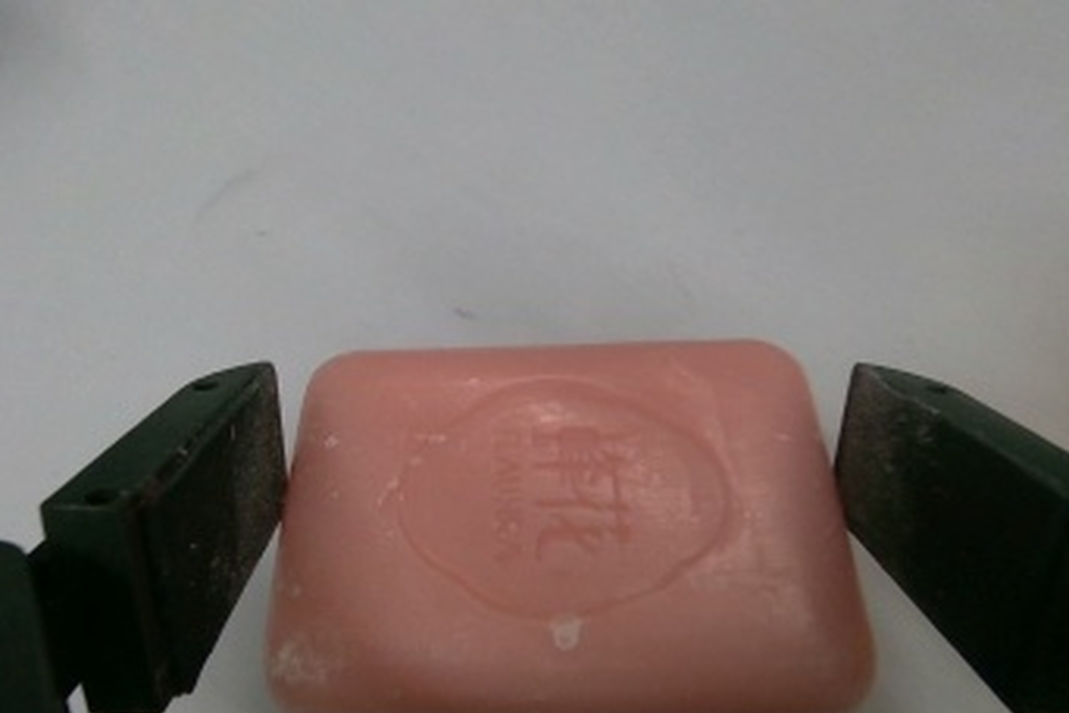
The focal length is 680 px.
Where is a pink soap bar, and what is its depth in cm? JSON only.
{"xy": [564, 558], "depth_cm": 8.6}
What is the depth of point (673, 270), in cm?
14.5
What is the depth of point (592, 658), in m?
0.081
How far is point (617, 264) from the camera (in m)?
0.147
